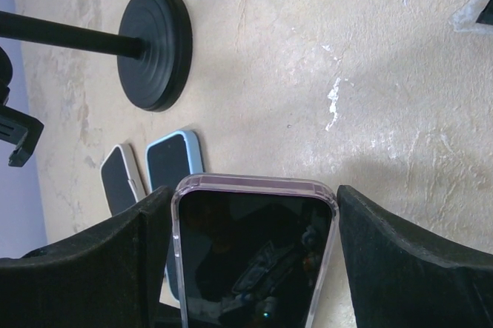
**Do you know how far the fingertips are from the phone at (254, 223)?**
15 mm from the fingertips.

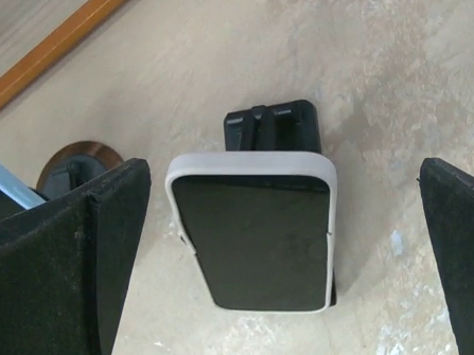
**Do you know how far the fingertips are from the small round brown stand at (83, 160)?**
277 mm from the fingertips.

